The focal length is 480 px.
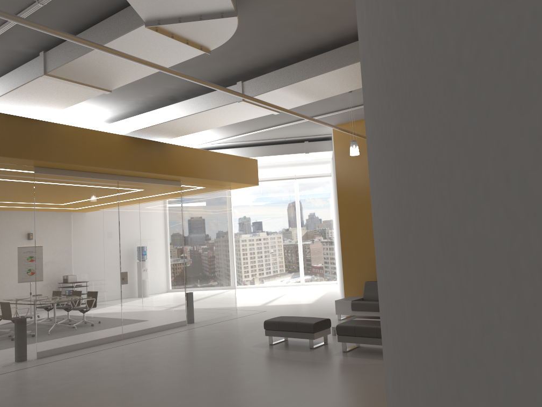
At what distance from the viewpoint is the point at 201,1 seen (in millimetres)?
4728

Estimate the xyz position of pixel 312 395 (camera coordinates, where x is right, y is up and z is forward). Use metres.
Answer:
(0.45, -2.11, 5.23)

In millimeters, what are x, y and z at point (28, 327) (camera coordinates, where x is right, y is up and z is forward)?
(-4055, -2074, 7943)

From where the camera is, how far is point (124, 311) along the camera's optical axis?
9486mm

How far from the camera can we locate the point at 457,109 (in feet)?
3.81

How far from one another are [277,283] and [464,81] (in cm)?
1877

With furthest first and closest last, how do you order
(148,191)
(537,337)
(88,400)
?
1. (148,191)
2. (88,400)
3. (537,337)

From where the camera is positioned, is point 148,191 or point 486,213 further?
point 148,191

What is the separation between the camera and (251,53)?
704 centimetres

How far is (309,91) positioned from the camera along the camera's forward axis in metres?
7.46

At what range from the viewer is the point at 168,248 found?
10564mm

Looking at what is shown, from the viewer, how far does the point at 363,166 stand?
11.1 meters

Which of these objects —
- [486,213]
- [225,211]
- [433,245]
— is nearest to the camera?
[486,213]

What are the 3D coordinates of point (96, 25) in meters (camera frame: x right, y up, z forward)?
(-2.07, 2.11, 5.65)

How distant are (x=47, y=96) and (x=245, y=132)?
532 cm

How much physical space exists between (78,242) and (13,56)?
11.6 feet

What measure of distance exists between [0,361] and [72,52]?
5.01 metres

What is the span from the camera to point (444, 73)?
1.25 metres

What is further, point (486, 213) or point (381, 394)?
point (381, 394)

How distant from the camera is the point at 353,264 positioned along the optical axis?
11.2 meters

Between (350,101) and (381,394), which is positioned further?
(350,101)

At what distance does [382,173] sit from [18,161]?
7.06 m

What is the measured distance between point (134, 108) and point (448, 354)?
882cm
